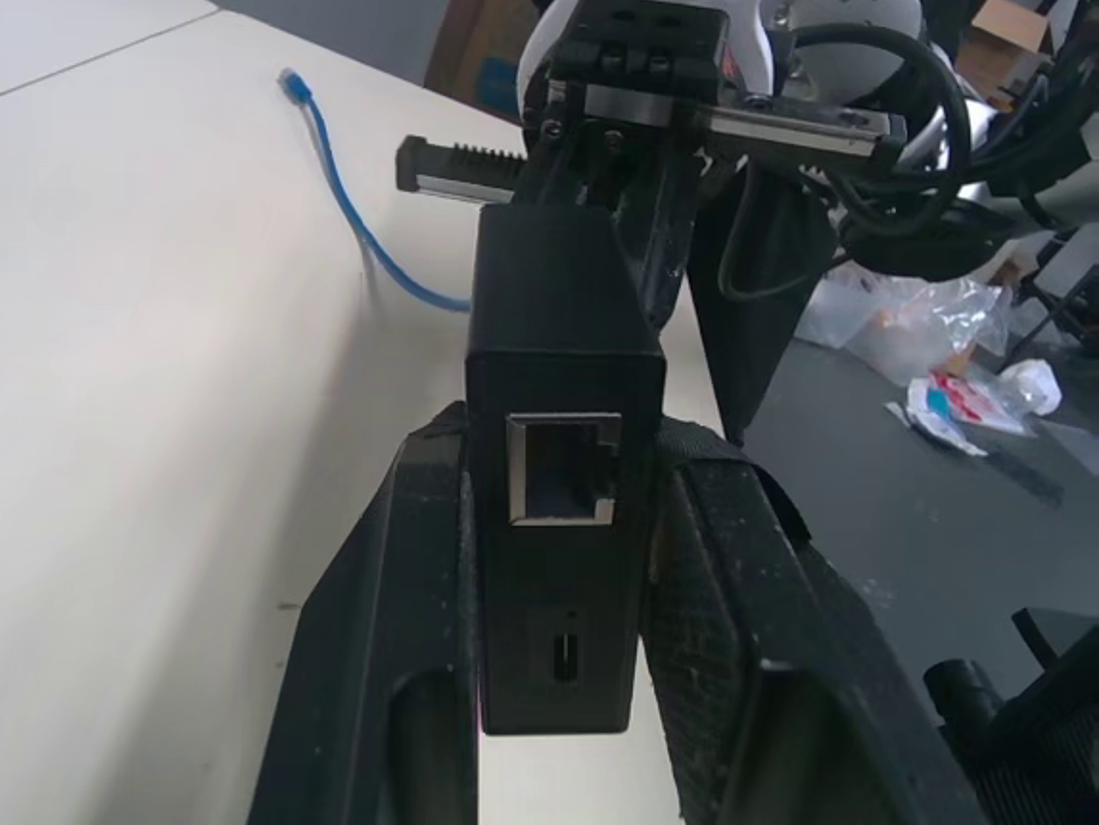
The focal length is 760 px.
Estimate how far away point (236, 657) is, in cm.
18.7
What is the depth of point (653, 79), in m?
0.157
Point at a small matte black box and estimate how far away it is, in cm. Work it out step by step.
Pixel: (562, 482)
Edges: (468, 470), (651, 470)
Apparent size = 651 - 468 = 183 px
Real size ≈ 1.9 cm
Depth = focal length × real size / apparent size = 760 × 1.9 / 183 = 7.9 cm
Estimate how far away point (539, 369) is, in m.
0.075
